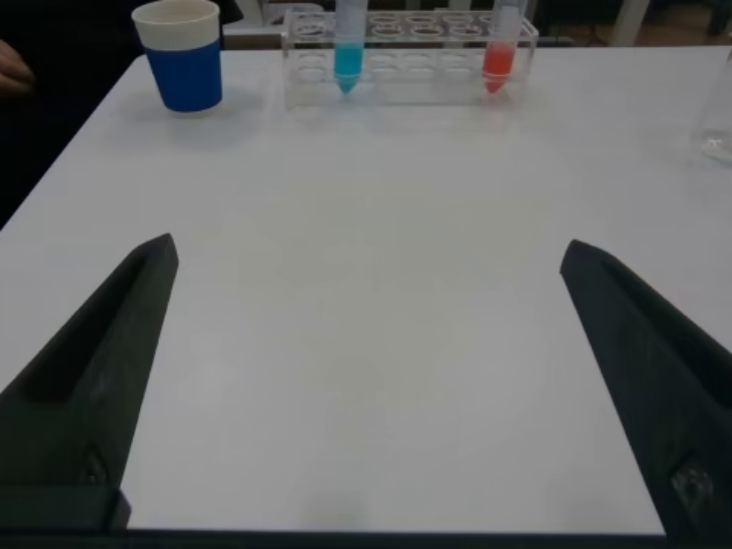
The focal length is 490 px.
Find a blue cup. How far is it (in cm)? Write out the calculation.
Position in the image: (185, 73)
Endpoints: (148, 59), (219, 56)
Size in pixels = sqrt((219 - 148)**2 + (59 - 56)**2) = 71 px
Physical size ~ 6.3 cm
Distance = focal length * physical size / size in pixels = 490 * 6.3 / 71 = 43.5 cm
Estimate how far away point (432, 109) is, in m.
0.497
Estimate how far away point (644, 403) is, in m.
0.096
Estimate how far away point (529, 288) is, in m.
0.318
